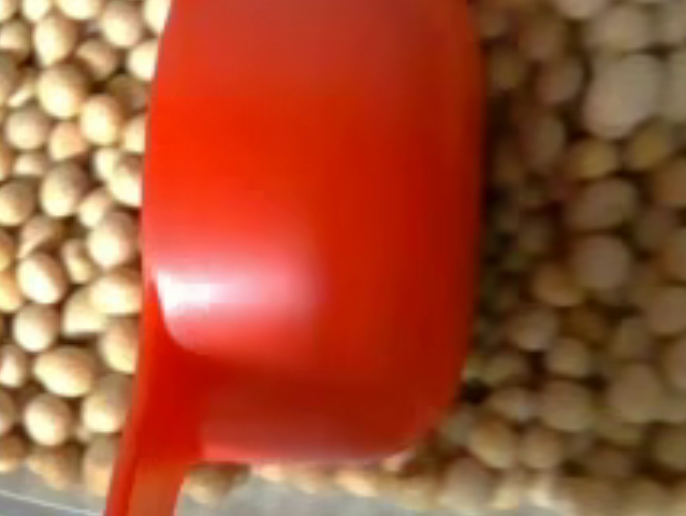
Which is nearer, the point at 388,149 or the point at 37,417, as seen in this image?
the point at 388,149

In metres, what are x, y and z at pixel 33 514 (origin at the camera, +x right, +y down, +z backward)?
(-0.039, 0.032, -0.126)

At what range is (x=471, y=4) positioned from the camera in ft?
0.43

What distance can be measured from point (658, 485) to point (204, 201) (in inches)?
2.70

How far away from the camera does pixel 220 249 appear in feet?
0.35

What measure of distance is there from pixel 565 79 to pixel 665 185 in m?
0.02

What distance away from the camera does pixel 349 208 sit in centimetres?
10.9

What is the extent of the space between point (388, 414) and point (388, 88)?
0.03 metres

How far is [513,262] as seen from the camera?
0.446 ft

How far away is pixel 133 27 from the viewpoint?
0.448 ft

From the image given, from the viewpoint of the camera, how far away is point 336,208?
0.11m

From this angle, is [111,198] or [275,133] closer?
[275,133]

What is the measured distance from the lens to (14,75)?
0.14 metres

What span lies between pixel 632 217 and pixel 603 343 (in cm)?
1.5

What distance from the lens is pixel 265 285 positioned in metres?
0.11

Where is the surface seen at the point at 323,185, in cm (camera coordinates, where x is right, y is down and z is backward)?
(-0.2, -0.7, -10.9)

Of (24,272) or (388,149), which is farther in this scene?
(24,272)

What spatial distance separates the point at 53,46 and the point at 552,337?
73 millimetres

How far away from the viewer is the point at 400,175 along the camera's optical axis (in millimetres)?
112

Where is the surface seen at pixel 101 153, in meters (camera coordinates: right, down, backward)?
(-0.032, -0.014, -0.137)
